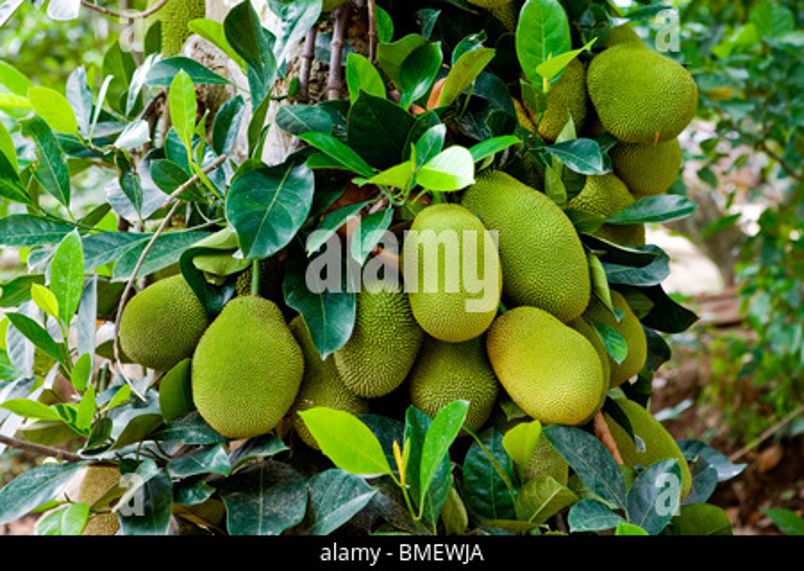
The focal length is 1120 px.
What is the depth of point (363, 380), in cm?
147.9
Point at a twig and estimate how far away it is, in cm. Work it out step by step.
Pixel: (145, 256)
Opposite edges: (115, 363), (220, 156)
Size in pixels = √((220 - 115)² + (363 - 156)²) = 232 px
Physical size ≈ 31.2 cm
Distance = focal length · physical size / size in pixels = 1120 · 31.2 / 232 = 150.6 cm
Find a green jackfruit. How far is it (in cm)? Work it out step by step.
Pixel: (533, 245)
Opposite edges: (485, 173), (577, 314)
Size in pixels = √((577 - 485)² + (314 - 173)²) = 168 px
Physical size ≈ 23.2 cm
Distance = focal length · physical size / size in pixels = 1120 · 23.2 / 168 = 154.7 cm
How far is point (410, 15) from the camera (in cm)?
175.8
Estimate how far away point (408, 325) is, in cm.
148.7
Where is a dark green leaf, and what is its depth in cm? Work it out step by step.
Pixel: (268, 207)
Opposite edges: (242, 248), (297, 165)
Size in pixels = √((297 - 242)² + (248 - 165)²) = 100 px
Physical size ≈ 12.9 cm
Distance = focal length · physical size / size in pixels = 1120 · 12.9 / 100 = 144.5 cm
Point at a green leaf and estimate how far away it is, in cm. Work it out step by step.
Pixel: (440, 441)
Opposite edges: (420, 502), (458, 400)
Size in pixels = √((458 - 420)² + (502 - 400)²) = 109 px
Physical size ≈ 13.3 cm
Distance = focal length · physical size / size in pixels = 1120 · 13.3 / 109 = 136.7 cm
